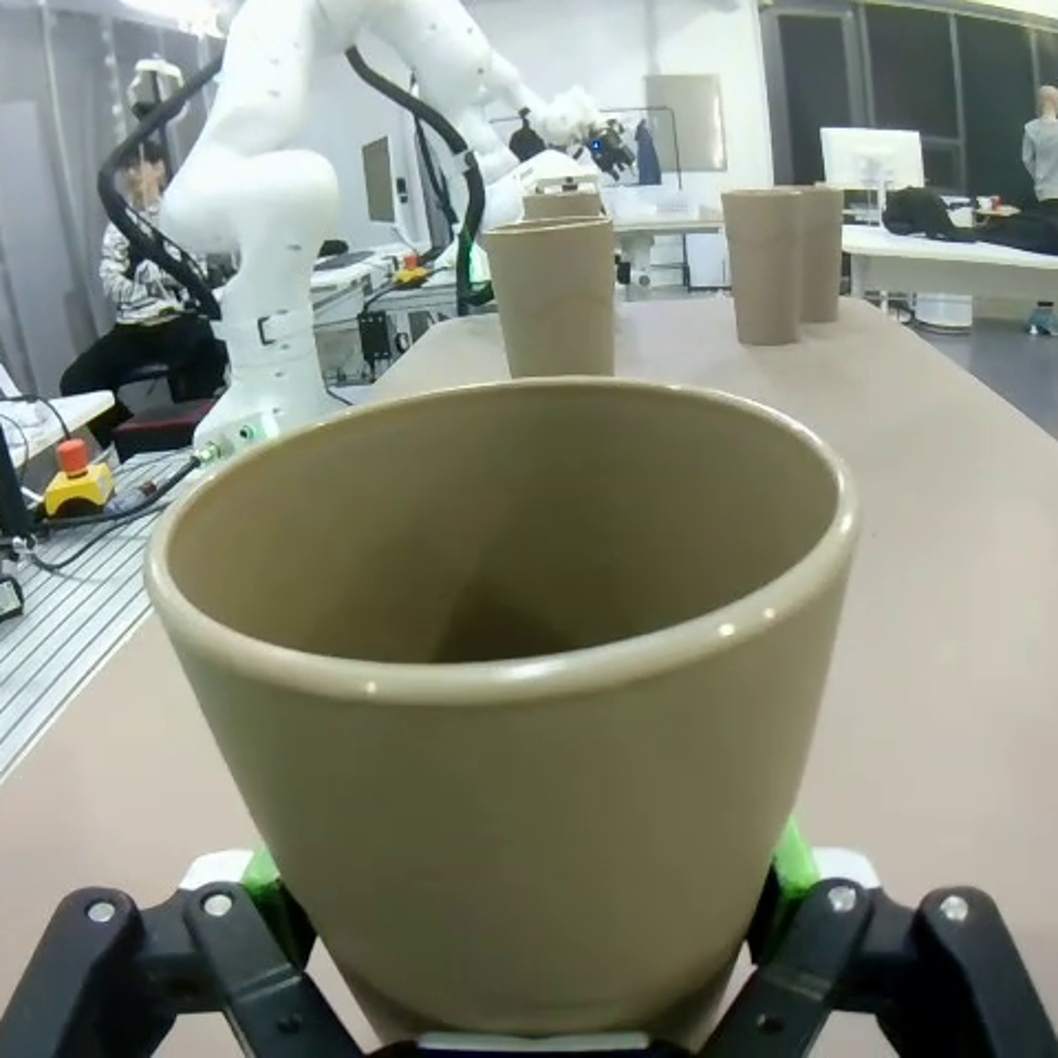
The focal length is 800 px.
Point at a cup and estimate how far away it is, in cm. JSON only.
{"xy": [554, 265], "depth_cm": 47.6}
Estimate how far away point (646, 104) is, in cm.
476.5
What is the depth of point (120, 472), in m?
1.136
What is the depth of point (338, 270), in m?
2.812
